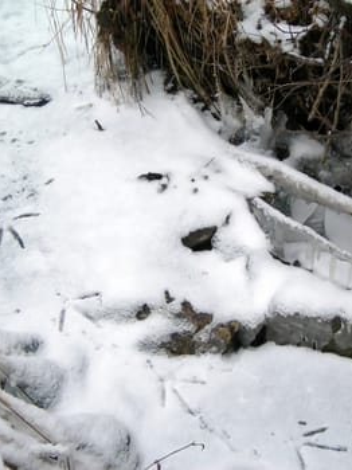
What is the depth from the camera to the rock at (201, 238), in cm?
179.3
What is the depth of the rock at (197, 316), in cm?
166.6
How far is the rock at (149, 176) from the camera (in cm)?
191.4
